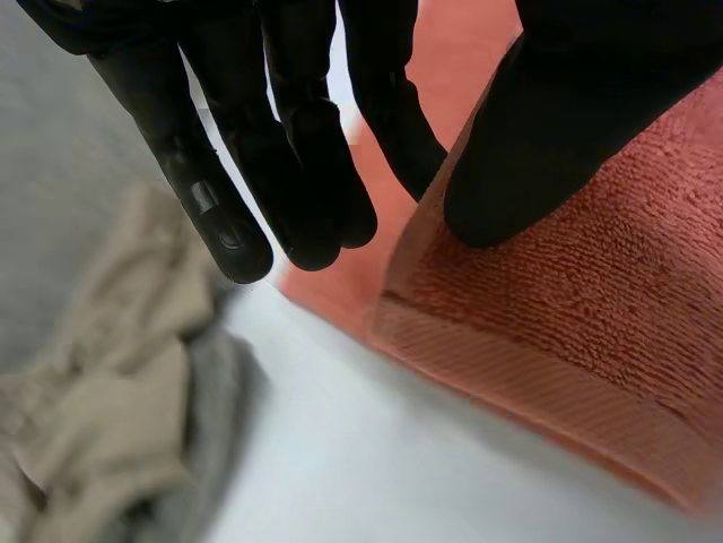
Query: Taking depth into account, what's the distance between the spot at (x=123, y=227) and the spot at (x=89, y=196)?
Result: approximately 0.273m
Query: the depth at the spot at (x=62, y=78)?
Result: approximately 0.551m
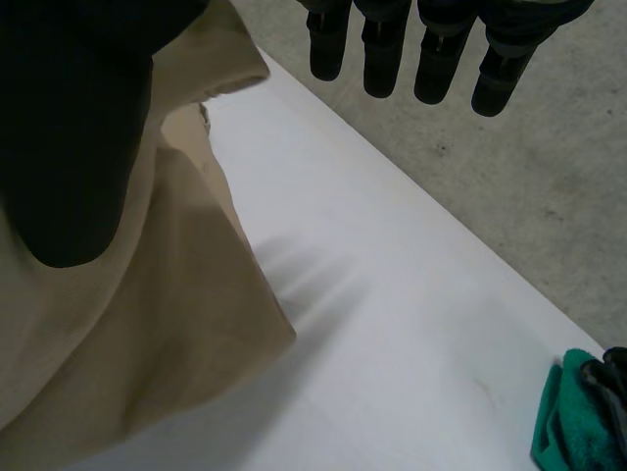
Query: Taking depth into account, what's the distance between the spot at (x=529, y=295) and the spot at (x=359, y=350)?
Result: approximately 0.448m
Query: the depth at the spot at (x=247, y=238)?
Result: approximately 0.305m
